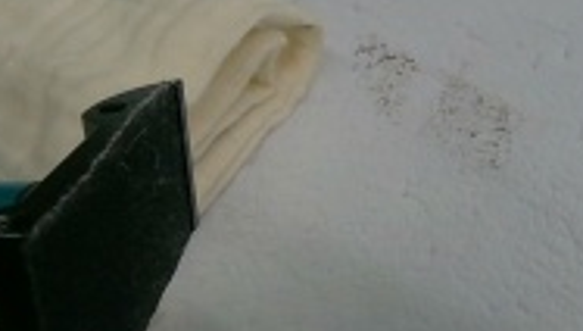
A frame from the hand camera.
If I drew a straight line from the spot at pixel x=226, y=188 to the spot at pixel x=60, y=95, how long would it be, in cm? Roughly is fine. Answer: It's about 4 cm.
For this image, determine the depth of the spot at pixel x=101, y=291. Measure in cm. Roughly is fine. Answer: Somewhere near 8 cm.
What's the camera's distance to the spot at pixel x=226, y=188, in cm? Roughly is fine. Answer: Its depth is about 16 cm.
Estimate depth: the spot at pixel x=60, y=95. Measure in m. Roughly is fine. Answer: Depth: 0.15 m.
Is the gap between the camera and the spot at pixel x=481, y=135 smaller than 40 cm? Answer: yep
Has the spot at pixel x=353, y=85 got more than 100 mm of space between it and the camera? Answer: yep
